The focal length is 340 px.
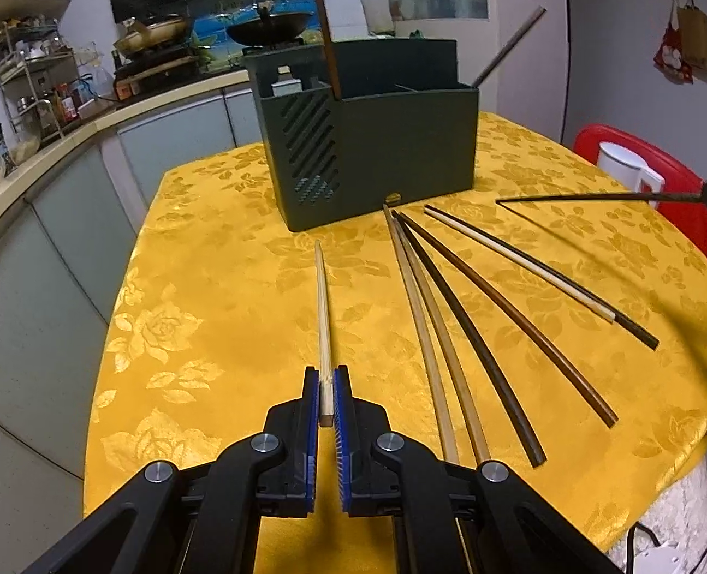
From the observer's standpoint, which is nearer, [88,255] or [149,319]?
[149,319]

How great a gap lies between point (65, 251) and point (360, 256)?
75.3 cm

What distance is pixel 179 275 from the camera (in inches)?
10.75

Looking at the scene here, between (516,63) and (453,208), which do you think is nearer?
(453,208)

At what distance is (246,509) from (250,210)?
332mm

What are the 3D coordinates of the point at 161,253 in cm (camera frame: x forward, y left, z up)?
(30.1, 19.3, 3.5)

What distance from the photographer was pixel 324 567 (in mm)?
112

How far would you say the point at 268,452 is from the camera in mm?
69

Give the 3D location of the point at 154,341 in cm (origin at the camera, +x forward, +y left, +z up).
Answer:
(21.6, 14.7, -4.0)

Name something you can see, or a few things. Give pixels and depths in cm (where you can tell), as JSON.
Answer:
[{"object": "dark green utensil holder", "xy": [376, 147], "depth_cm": 27.8}, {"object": "yellow tablecloth", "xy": [224, 283], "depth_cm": 26.0}, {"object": "pale bamboo chopstick", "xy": [322, 310]}]

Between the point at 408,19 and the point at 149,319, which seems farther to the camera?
the point at 408,19

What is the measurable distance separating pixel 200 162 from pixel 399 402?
1.647 feet

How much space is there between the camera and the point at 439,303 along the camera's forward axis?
22.8cm

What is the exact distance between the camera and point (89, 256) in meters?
0.69

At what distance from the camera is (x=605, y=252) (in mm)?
260

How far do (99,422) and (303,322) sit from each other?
161 mm

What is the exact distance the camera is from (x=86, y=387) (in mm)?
560

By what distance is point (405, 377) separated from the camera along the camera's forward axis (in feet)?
0.61
